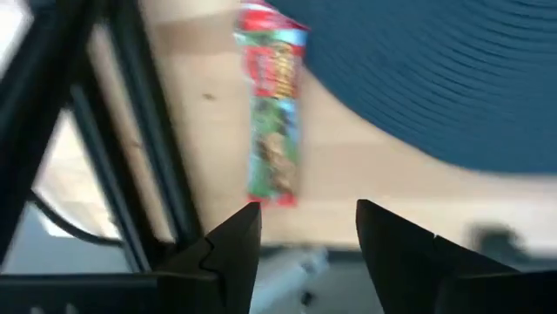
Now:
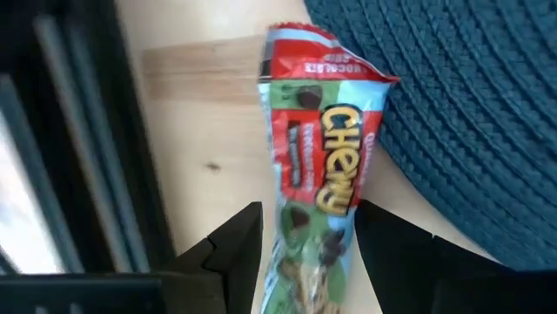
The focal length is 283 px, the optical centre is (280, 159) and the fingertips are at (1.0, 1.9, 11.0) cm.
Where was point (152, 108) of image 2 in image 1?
[163, 63]
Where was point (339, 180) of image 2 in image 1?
[285, 82]
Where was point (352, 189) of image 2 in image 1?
[291, 86]
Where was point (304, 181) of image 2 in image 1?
[266, 84]
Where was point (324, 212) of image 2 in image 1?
[277, 100]
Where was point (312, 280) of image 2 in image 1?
[274, 143]
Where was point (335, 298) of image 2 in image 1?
[292, 158]
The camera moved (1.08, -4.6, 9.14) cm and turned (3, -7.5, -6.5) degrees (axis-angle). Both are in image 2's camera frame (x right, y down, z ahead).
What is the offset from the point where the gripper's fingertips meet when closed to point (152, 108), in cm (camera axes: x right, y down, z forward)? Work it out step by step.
In image 1: (163, 63)
Lens distortion: small
Corrected for the turn = (163, 63) rotated by (-3, 7.5, 6.5) degrees = (216, 73)
Shift in x = 216 - 152 = 64 px
Pixels from centre = 216 - 280 = -64 px
Depth = (focal length * move right - pixels from centre * move ahead) / shift = (283 * 1.08 - (-64) * 9.14) / 64 = (305.64 - (-584.96)) / 64 = 890.6 / 64 = 13.9 cm
Right of the camera = (x - centre x) * depth / focal length = (152 - 280) * 13.9 / 283 = -6.3 cm
Down from the camera = (y - centre y) * depth / focal length = (108 - 159) * 13.9 / 283 = -2.5 cm
From the fingertips = (right, down, depth) - fingertips = (-6.3, -2.5, 13.9) - (1.0, 1.9, 11.0) = (-7.3, -4.4, 2.9) cm
If I closed now, would that point be between the fingertips? no
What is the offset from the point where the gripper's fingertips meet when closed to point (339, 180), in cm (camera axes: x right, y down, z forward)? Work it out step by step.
In image 1: (285, 82)
Lens distortion: small
Corrected for the turn = (285, 82) rotated by (-3, 7.5, 6.5) degrees = (330, 100)
Shift in y = 100 - 180 = -80 px
Pixels from centre = 100 - 159 = -59 px
Depth = (focal length * move down - pixels from centre * move ahead) / shift = (283 * (-4.6) - (-59) * 9.14) / (-80) = (-1301.8 - (-539.26)) / (-80) = -762.54 / (-80) = 9.5 cm
Right of the camera = (x - centre x) * depth / focal length = (339 - 280) * 9.5 / 283 = 2.0 cm
Down from the camera = (y - centre y) * depth / focal length = (180 - 159) * 9.5 / 283 = 0.7 cm
From the fingertips = (right, down, depth) - fingertips = (2.0, 0.7, 9.5) - (1.0, 1.9, 11.0) = (1.0, -1.2, -1.5) cm
If I closed now, would that point be between the fingertips? maybe
